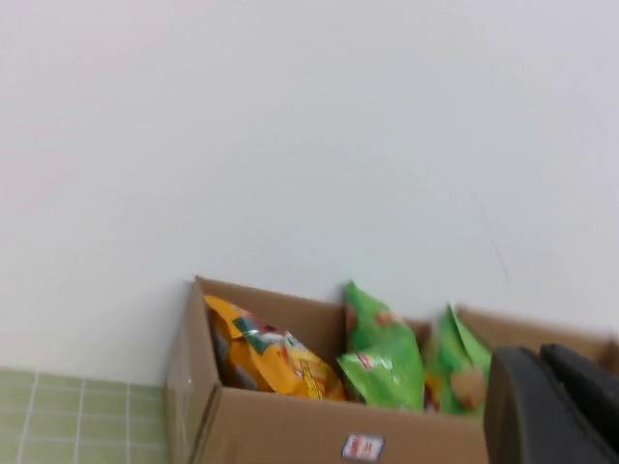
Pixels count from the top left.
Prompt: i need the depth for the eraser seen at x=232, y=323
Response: No eraser in view, so I can't say.

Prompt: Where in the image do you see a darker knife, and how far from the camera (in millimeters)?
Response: I don't see the darker knife anywhere in the frame.

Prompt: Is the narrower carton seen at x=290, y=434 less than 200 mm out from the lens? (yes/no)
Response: no

